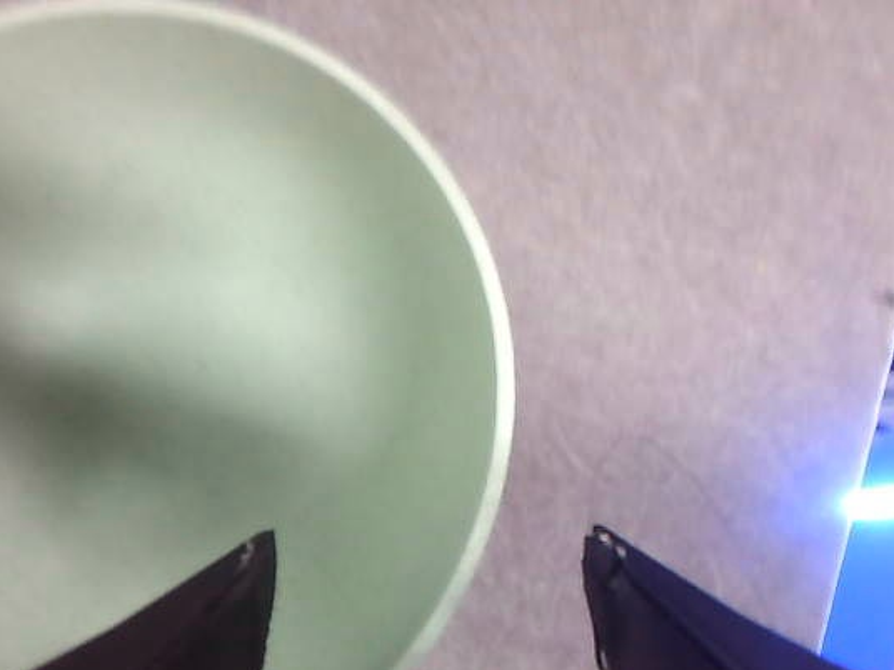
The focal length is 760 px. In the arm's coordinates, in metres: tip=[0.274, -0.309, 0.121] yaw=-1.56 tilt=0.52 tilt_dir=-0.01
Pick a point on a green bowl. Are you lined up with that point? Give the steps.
Green bowl: pixel (199, 309)
Where the gripper would land: (431, 551)
Offset right in the picture ≈ -0.067 m
Offset up in the picture ≈ 0.068 m
Picture right, in the arm's axes = (cos(yaw), sin(yaw)) = (cos(-1.56), sin(-1.56)) = (0.011, -1.000)
Picture up, in the arm's axes = (-sin(yaw), cos(yaw)) = (1.000, 0.011)
Move = offset right × picture right + offset up × picture up = -0.067 × (0.011, -1.000) + 0.068 × (1.000, 0.011) = (0.067, 0.068) m
Target = tip + move = (0.274, -0.309) + (0.067, 0.068) = (0.341, -0.241) m
Length of the move = √(0.067² + 0.068²) = 0.095 m
Lined up (within 0.02 m)? 0.095 ≥ 0.02, so no
